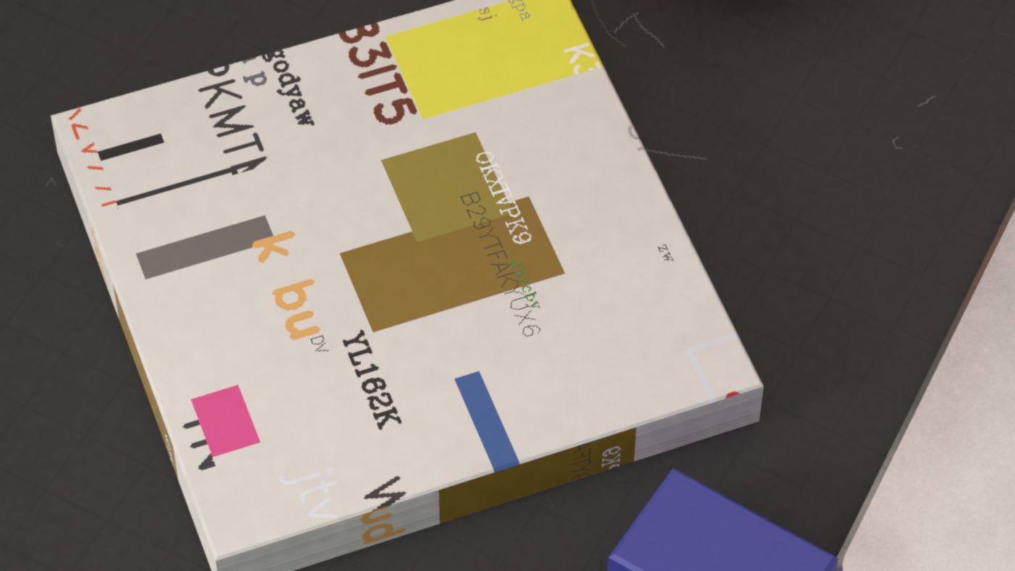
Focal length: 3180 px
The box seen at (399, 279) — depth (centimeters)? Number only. 93
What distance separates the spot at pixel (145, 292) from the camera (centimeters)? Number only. 93
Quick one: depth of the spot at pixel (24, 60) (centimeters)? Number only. 100
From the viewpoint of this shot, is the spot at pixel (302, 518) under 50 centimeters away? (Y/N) N.
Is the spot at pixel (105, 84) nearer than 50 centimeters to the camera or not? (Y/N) N.
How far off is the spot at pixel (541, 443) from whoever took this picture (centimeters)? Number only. 90
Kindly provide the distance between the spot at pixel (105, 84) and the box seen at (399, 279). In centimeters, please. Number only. 13
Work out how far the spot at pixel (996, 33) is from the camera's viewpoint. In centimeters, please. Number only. 101
